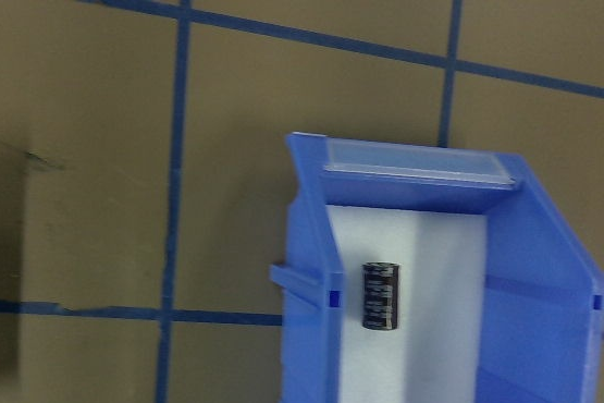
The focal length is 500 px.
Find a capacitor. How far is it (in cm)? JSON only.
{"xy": [380, 296], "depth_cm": 42.3}
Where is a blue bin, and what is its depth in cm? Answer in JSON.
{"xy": [309, 361], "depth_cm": 34.9}
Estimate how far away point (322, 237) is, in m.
0.317
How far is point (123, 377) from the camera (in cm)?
40.4
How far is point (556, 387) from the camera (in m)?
0.384
